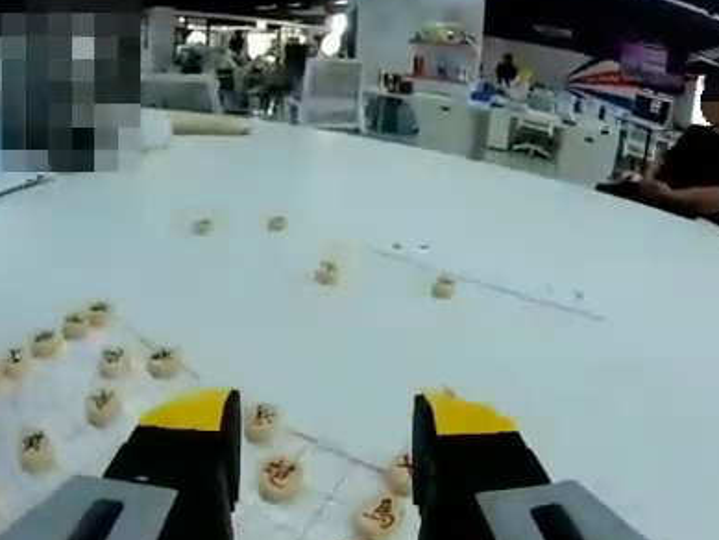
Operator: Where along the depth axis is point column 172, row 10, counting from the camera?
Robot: 386.2 cm
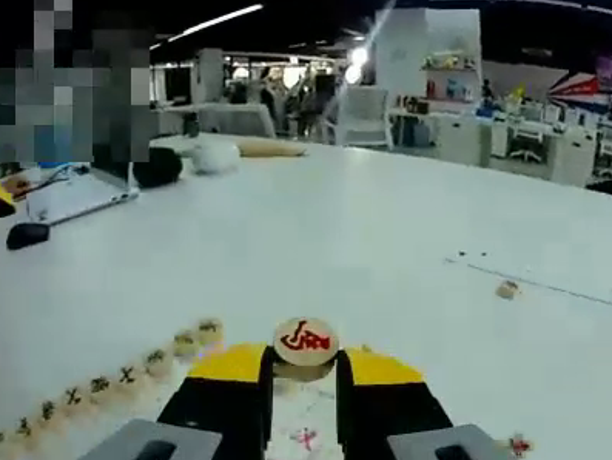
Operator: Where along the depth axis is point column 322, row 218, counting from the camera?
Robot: 56.1 cm
